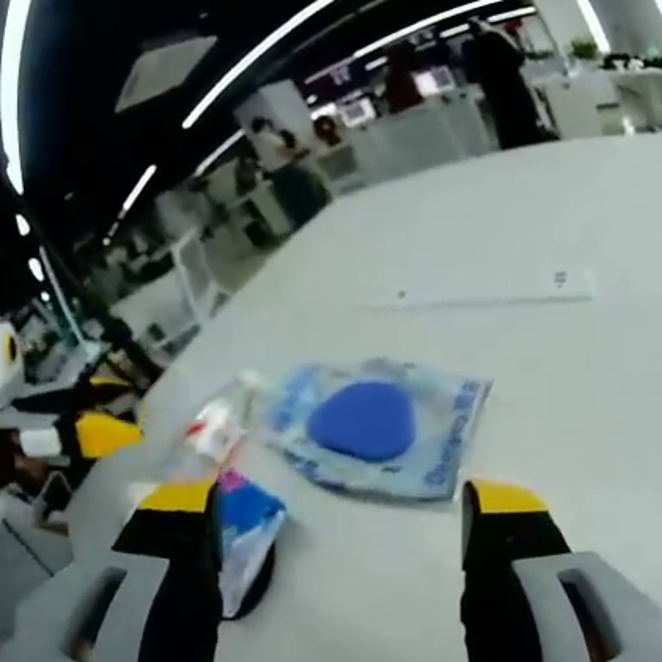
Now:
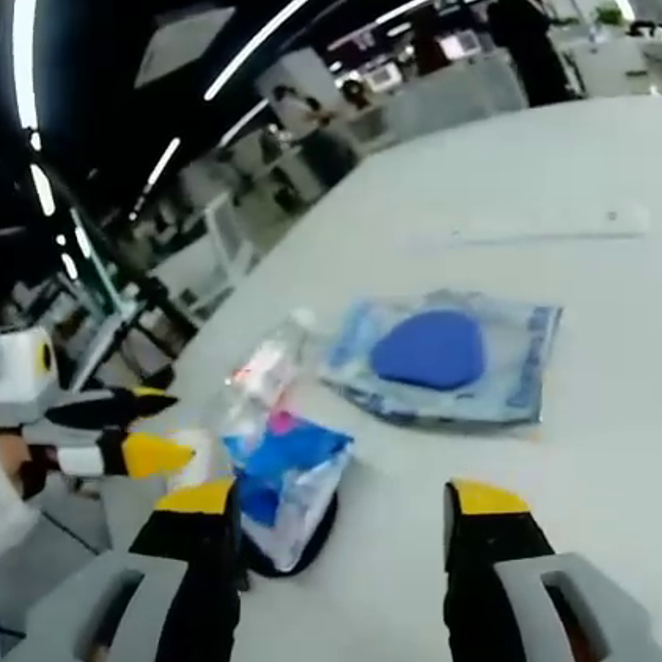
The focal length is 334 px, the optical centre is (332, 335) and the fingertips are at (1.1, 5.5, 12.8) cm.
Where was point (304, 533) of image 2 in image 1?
[242, 586]
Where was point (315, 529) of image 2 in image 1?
[252, 584]
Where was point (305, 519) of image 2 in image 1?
[244, 574]
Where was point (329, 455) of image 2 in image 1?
[264, 518]
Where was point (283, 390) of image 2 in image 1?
[231, 449]
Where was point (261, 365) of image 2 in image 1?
[211, 423]
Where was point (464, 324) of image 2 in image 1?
[395, 397]
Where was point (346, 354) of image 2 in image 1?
[287, 419]
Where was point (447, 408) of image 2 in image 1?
[372, 480]
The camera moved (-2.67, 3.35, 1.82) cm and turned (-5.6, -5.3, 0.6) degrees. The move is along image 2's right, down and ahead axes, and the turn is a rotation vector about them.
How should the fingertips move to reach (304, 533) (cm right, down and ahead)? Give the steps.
Same point in image 1: (242, 586)
Lens distortion: too large to triangulate
Depth ≈ 17.6 cm
Right of the camera ≈ -1.7 cm
Down from the camera ≈ 12.1 cm
From the fingertips = (right, down, depth) - fingertips = (-1.7, 12.1, 17.6) - (1.1, 5.5, 12.8) = (-2.8, 6.6, 4.8) cm
Would closing now pinch that exact spot? no
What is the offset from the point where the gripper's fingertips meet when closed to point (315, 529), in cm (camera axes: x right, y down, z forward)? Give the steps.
Same point in image 1: (252, 584)
Lens distortion: too large to triangulate
Depth ≈ 20.4 cm
Right of the camera ≈ -1.2 cm
Down from the camera ≈ 13.6 cm
From the fingertips = (right, down, depth) - fingertips = (-1.2, 13.6, 20.4) - (1.1, 5.5, 12.8) = (-2.3, 8.1, 7.6) cm
Would closing now pinch that exact spot? no
